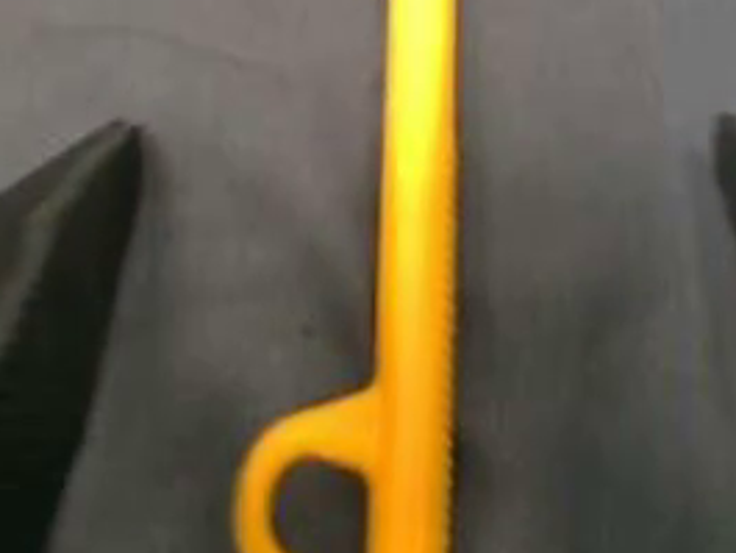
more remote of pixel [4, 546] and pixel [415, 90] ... Pixel [415, 90]
